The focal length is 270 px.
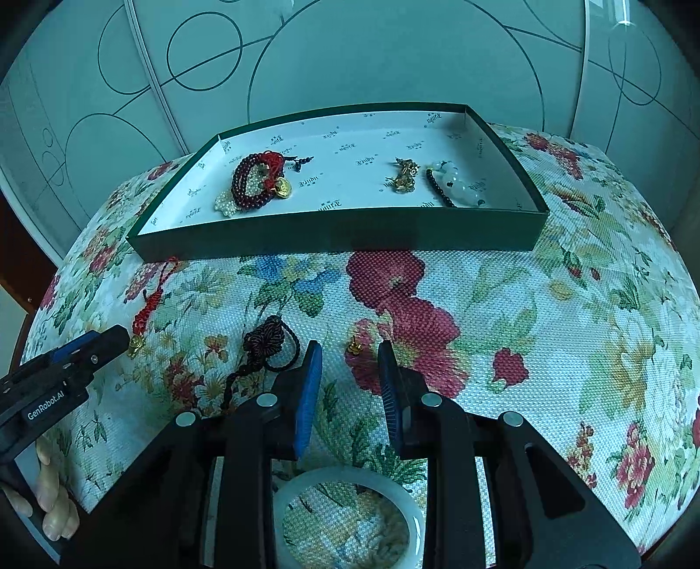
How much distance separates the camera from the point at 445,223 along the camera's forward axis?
0.147 m

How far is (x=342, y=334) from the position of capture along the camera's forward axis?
14.2cm

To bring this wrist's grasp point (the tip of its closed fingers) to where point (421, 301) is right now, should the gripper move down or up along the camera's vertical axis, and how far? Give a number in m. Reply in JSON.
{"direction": "up", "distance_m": 0.026}

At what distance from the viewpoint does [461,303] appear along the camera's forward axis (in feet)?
0.471

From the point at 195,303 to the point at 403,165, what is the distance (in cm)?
20.9

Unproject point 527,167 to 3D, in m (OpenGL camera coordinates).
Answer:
(0.189, 0.123, -0.224)

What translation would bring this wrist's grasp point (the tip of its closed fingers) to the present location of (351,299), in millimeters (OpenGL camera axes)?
(-1, 27, -26)

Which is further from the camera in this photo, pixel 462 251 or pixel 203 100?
pixel 203 100

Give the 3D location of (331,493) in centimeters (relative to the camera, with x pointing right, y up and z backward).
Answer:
(-0.9, -9.4, -9.4)

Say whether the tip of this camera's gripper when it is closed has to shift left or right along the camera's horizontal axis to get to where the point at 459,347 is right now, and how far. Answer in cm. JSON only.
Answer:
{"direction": "right", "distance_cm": 5.5}

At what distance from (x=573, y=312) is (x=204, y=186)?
37.5cm

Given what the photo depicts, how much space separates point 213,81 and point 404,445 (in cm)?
51.1

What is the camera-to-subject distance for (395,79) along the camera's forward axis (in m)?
0.307

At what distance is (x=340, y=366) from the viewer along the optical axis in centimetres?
13.2

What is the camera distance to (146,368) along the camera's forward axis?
0.467 feet

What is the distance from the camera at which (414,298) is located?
0.150 m

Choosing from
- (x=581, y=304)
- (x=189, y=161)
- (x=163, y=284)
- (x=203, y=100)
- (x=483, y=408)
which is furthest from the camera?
(x=203, y=100)

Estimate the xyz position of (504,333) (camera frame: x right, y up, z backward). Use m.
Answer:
(0.083, -0.028, -0.128)

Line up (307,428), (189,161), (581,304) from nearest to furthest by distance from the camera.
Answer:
1. (307,428)
2. (581,304)
3. (189,161)

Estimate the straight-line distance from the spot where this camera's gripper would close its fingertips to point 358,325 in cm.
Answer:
2.1

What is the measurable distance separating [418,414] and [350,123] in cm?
32.0

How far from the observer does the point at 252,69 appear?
0.300 metres

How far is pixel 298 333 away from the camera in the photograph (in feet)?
0.478

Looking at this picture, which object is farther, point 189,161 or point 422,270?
point 189,161

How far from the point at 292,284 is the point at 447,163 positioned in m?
0.171

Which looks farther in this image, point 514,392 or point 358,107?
point 358,107

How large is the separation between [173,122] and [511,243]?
0.562m
